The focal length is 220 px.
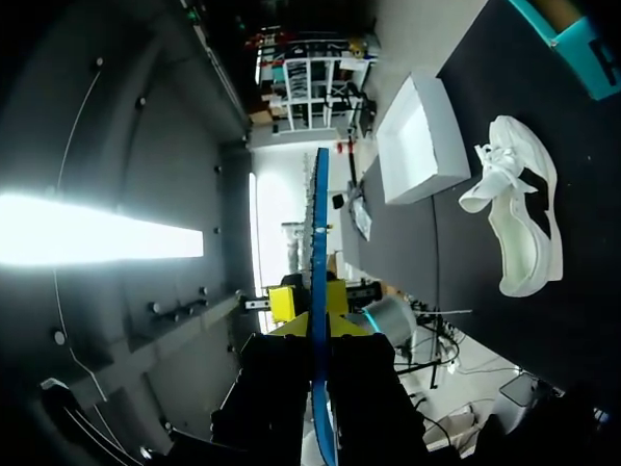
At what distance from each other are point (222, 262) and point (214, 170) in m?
2.100

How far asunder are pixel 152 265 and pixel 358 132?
4490 millimetres

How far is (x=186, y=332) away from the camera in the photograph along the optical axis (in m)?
2.531

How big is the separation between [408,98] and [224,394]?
526.9 centimetres

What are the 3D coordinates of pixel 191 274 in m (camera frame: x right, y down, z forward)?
(-2.063, 0.703, 3.391)

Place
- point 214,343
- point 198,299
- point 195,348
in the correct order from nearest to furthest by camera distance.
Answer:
1. point 195,348
2. point 198,299
3. point 214,343

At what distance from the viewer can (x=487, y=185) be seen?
213 mm

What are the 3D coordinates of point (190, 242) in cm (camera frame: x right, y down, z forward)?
(-131.2, 10.5, 216.5)

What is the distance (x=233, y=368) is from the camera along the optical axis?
4237mm

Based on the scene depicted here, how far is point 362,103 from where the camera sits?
10.779 ft

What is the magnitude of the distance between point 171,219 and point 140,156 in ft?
3.739

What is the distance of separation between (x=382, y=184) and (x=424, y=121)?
0.553 m

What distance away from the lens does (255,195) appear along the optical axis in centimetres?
491.8

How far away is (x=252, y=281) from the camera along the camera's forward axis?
15.987 feet

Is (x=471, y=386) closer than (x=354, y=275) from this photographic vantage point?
Yes

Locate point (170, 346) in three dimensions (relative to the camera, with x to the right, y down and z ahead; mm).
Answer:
(-1790, 1421, 2091)

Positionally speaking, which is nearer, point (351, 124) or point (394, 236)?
point (394, 236)

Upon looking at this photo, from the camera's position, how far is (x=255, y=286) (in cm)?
485.7

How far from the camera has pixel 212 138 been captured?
4279mm

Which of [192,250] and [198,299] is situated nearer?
[192,250]

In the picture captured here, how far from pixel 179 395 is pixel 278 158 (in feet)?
16.991

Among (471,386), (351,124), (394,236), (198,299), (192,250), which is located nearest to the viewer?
(394,236)

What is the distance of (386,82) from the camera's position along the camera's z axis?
7.891ft
